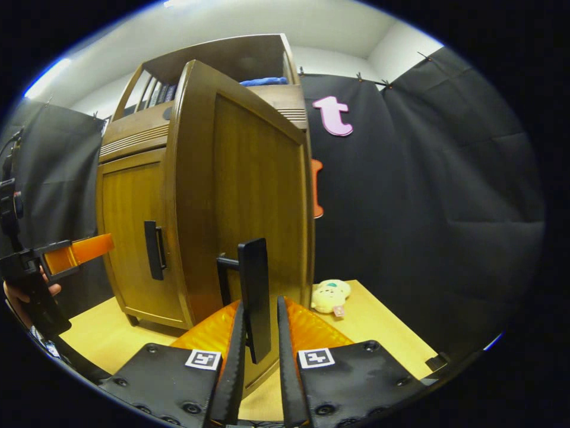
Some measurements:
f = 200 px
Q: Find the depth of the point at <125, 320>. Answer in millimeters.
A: 394 mm
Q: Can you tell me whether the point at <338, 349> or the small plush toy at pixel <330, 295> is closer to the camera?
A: the point at <338, 349>
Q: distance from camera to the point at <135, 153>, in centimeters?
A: 33.9 cm
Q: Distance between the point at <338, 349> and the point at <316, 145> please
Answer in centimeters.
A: 96.6 cm
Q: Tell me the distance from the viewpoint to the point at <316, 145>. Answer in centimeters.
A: 90.1 cm
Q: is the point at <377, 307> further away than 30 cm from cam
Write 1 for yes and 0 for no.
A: 1
